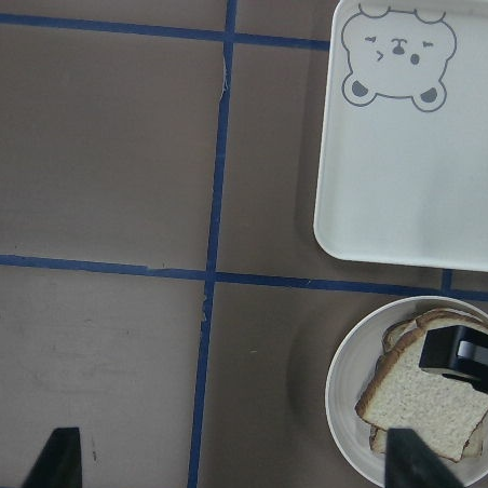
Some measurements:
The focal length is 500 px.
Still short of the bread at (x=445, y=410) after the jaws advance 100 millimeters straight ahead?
yes

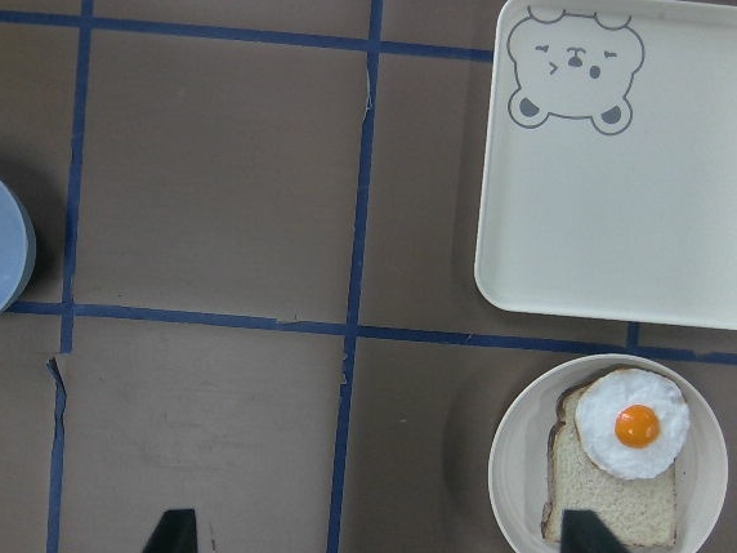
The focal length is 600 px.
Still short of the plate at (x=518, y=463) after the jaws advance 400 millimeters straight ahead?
no

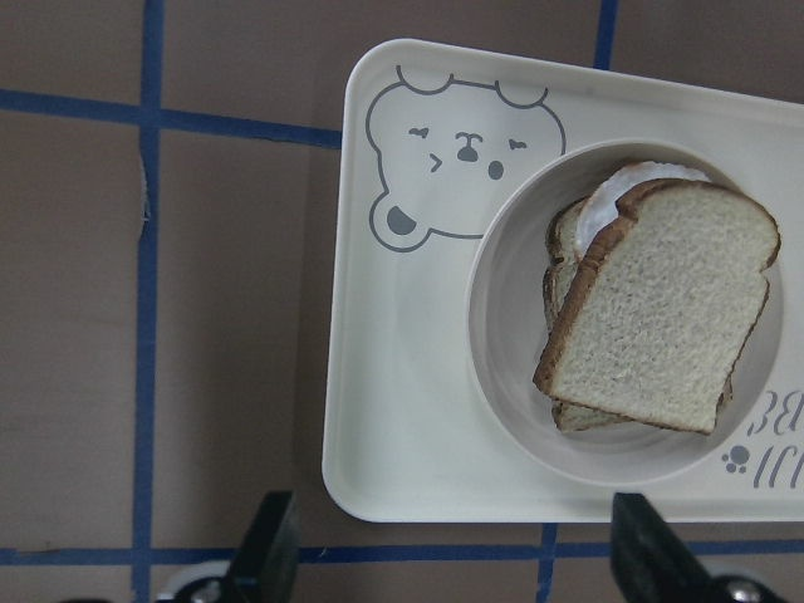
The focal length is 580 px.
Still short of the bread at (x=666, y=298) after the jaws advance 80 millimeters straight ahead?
yes

